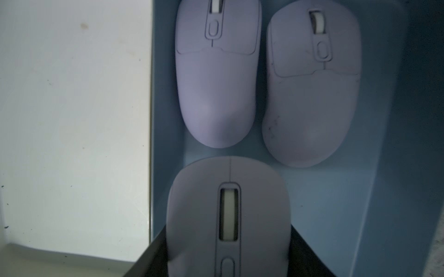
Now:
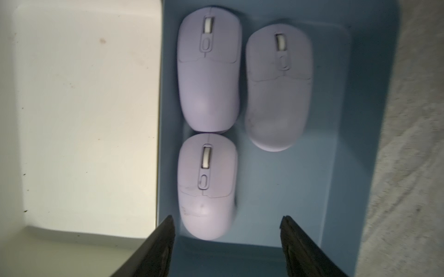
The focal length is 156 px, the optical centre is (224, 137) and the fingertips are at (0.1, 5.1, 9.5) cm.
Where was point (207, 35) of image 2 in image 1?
[215, 15]
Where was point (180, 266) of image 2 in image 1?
out of view
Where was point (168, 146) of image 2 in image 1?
[165, 162]
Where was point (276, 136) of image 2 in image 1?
[307, 150]
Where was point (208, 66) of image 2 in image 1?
[216, 59]
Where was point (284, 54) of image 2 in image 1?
[324, 39]
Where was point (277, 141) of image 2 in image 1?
[308, 155]
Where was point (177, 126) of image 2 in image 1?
[177, 132]
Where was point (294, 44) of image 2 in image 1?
[337, 24]
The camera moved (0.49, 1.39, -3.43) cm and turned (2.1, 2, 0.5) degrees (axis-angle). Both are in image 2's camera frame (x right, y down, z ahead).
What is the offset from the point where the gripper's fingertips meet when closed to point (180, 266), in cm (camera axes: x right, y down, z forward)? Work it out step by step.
Match in image 1: out of view, so can't triangulate
Estimated depth ≈ 16.5 cm
Right of the camera ≈ -4.6 cm
Down from the camera ≈ 12.7 cm
Offset = (right, down, depth) - fingertips = (-4.6, 12.7, 16.5) - (0.1, 5.1, 9.5) = (-4.7, 7.6, 7.0) cm
Would the fingertips close on that exact spot? no
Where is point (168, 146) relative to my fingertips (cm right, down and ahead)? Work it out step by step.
Match in image 1: (165, 162)
Lens distortion: small
Without the rotation = (165, 162) rotated by (-2.1, -2, -0.5) degrees = (159, 169)
Parallax in y = 169 - 146 = 23 px
Pixels from centre = 169 - 137 = 32 px
Depth = (focal length · move down - pixels from centre · move ahead) / parallax = (156 · 1.39 - 32 · (-3.43)) / 23 = (216.84 - (-109.76)) / 23 = 326.6 / 23 = 14.2 cm
Right of the camera = (x - centre x) · depth / focal length = (168 - 224) · 14.2 / 156 = -5.1 cm
Down from the camera = (y - centre y) · depth / focal length = (146 - 137) · 14.2 / 156 = 0.8 cm
Offset = (right, down, depth) - fingertips = (-5.1, 0.8, 14.2) - (0.1, 5.1, 9.5) = (-5.2, -4.3, 4.7) cm
Would the fingertips close on that exact spot? no
